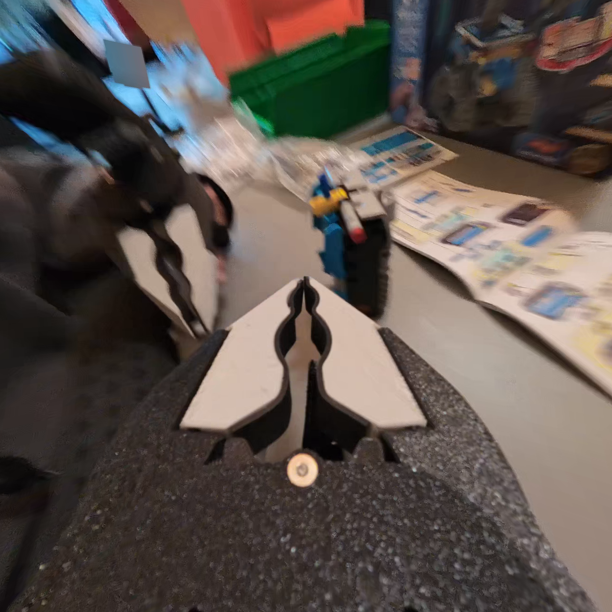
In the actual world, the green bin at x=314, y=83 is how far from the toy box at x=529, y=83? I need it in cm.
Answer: 27.0 centimetres
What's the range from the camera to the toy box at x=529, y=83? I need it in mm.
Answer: 278 millimetres
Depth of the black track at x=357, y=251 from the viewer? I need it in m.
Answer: 0.166 metres
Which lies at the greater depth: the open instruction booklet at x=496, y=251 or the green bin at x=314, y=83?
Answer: the green bin
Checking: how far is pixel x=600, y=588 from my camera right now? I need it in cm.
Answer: 12.7 centimetres
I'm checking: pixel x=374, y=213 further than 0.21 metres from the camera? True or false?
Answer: false
